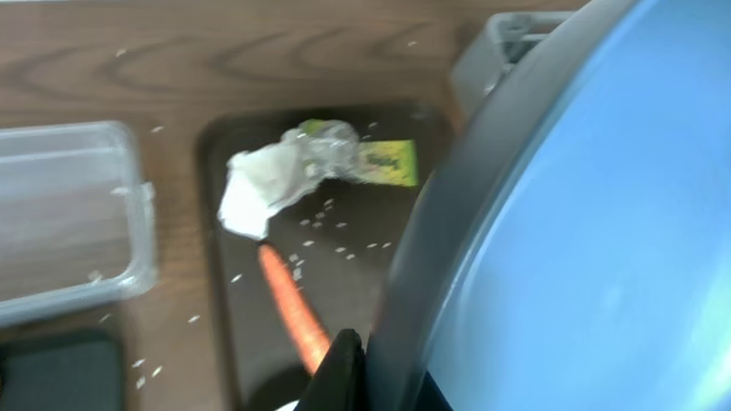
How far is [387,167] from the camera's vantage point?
1.549ft

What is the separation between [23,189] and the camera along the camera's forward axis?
1.207 ft

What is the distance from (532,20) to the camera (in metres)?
0.48

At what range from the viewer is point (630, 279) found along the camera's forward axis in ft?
0.43

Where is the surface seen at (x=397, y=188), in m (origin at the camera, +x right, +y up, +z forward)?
(0.037, 0.020, 0.471)

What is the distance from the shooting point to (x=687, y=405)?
0.15 meters

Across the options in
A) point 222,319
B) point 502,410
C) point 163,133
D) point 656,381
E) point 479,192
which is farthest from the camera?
point 163,133

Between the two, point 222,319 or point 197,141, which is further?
point 197,141

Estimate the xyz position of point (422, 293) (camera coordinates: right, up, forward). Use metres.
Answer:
(0.009, -0.014, 0.065)

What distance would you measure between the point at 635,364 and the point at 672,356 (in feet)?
0.06

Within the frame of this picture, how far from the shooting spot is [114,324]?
0.36m

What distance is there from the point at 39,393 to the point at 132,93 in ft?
0.96

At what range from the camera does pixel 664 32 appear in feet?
0.31

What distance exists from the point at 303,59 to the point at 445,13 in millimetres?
231

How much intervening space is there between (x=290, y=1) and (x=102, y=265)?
380 mm

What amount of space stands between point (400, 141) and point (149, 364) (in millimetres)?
343

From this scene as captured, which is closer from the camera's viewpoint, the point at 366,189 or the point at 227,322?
the point at 227,322

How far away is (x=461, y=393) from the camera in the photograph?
0.12 meters

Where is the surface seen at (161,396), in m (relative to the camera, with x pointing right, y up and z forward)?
(-0.176, -0.165, 0.354)

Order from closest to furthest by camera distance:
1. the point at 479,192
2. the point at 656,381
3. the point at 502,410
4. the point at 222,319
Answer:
the point at 479,192 < the point at 502,410 < the point at 656,381 < the point at 222,319

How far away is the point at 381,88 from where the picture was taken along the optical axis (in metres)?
0.52

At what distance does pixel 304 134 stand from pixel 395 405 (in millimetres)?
381
